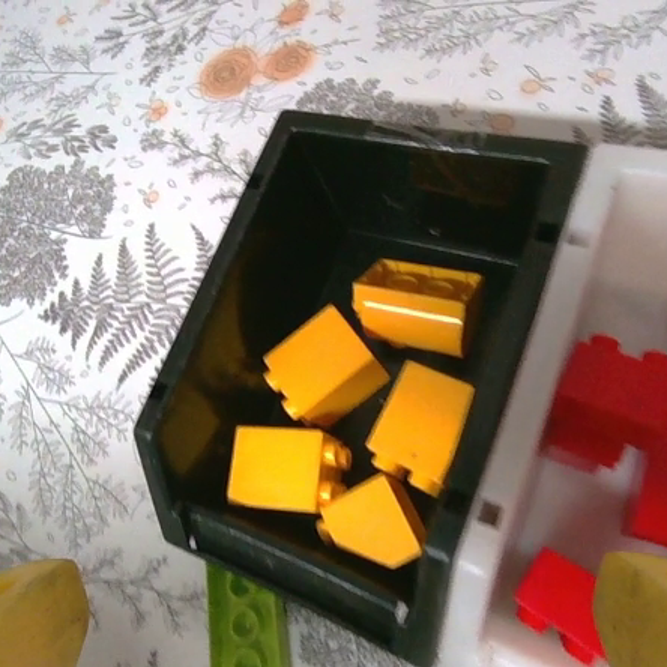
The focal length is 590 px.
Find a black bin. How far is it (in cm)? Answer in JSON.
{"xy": [344, 194], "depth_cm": 26.2}
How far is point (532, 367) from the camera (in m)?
0.173
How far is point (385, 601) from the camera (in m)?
0.197
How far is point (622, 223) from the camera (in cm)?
20.2
